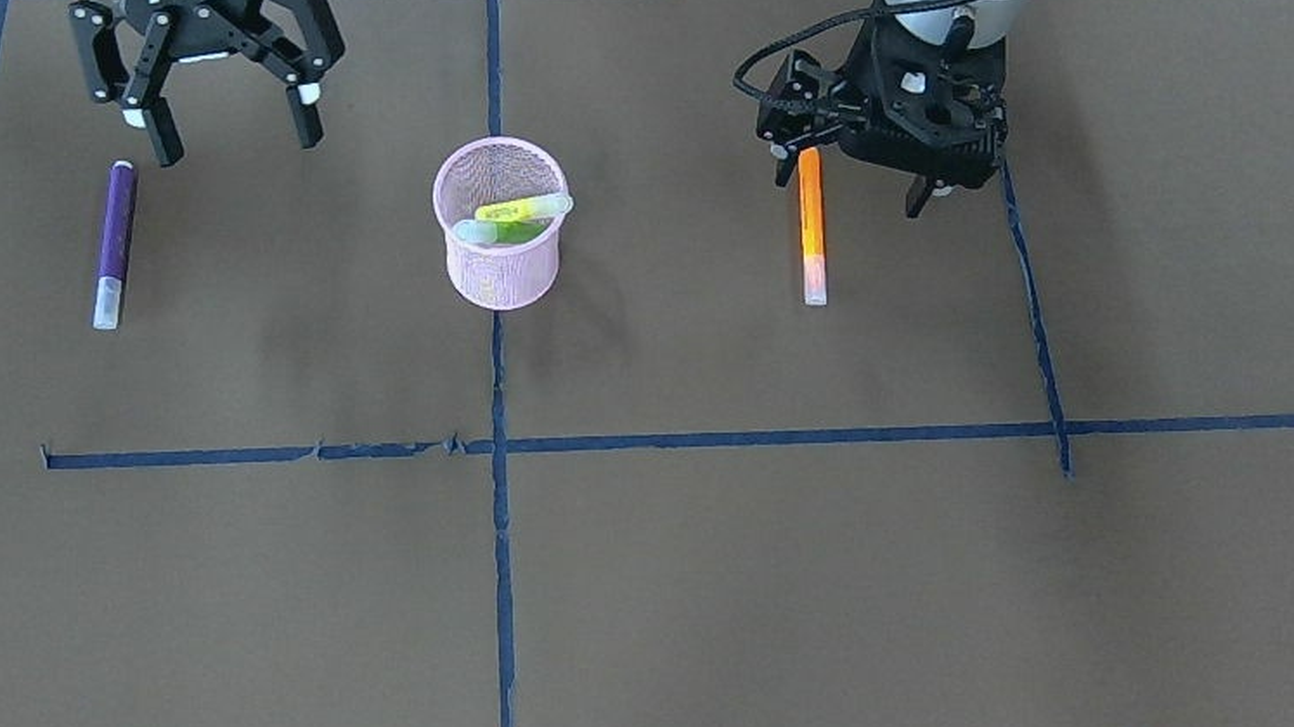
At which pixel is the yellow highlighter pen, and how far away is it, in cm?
(518, 210), 83.4 cm
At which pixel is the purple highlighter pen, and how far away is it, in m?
(118, 222), 0.882 m
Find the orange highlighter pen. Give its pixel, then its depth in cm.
(809, 160), 93.0 cm
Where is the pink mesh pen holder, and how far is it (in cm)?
(478, 173), 85.9 cm
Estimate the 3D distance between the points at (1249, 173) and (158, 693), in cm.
89.8
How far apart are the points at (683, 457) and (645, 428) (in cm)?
3.4
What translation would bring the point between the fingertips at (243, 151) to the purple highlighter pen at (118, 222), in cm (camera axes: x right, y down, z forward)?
-13.8, 3.1, 16.4
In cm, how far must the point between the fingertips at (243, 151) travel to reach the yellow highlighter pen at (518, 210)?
19.9
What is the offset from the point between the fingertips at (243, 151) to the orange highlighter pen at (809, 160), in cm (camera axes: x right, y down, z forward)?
38.0, -2.0, 21.2
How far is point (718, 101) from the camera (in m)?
0.96
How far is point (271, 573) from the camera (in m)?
0.79
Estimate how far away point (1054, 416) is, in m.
0.86
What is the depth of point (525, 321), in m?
0.87
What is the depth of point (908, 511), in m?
0.83
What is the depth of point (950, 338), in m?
0.88
